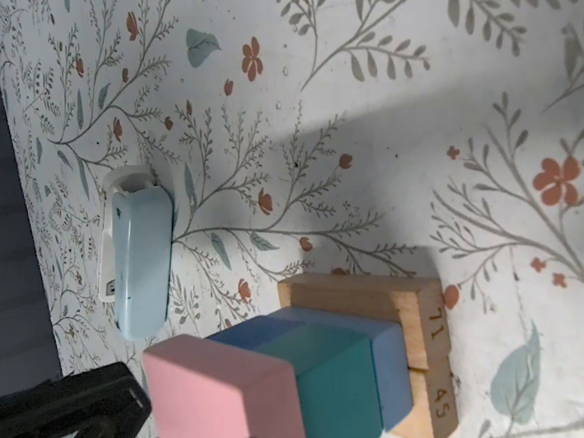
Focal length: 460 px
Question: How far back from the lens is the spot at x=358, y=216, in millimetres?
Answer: Estimated at 174 millimetres.

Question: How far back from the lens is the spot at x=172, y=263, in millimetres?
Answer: Estimated at 317 millimetres.

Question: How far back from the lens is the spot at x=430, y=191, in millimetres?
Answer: Estimated at 145 millimetres.

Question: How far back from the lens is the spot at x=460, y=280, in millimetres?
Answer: Estimated at 142 millimetres.

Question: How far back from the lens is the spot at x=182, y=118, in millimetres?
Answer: Estimated at 269 millimetres.

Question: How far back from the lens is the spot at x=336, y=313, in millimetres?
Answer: Estimated at 168 millimetres.

